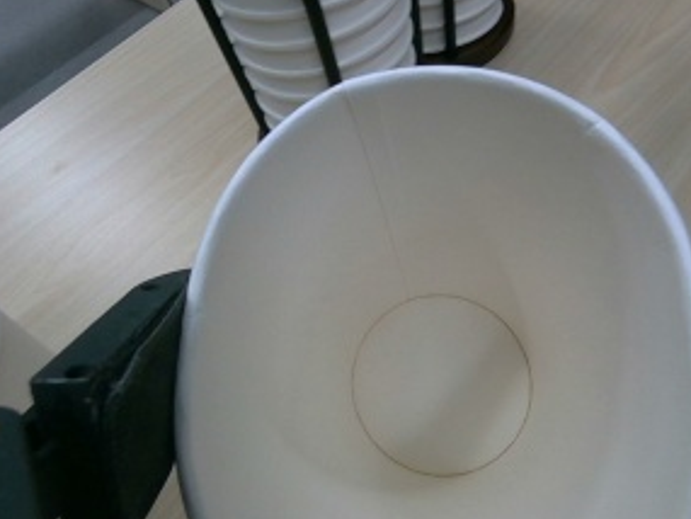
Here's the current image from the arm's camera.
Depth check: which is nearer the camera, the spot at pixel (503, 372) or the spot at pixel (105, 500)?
The spot at pixel (105, 500)

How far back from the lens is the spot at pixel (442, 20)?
298 millimeters

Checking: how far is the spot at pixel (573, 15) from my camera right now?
321 millimeters

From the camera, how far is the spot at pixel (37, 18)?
1935 millimeters

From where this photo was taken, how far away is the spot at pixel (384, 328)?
152 millimeters

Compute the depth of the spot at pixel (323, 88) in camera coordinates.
238 millimeters

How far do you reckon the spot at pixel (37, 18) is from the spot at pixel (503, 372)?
2311 millimeters

